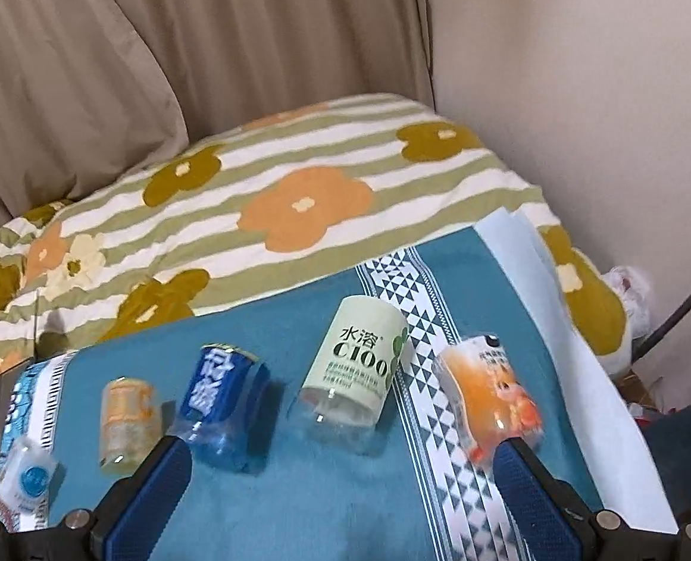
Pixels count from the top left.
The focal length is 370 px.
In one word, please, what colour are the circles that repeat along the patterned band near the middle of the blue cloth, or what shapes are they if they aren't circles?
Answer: Triangles.
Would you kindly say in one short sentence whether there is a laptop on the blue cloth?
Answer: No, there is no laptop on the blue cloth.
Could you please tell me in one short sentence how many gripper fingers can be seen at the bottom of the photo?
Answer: There are two gripper fingers in view.
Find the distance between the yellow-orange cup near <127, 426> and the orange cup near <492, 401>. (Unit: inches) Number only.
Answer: 10.9
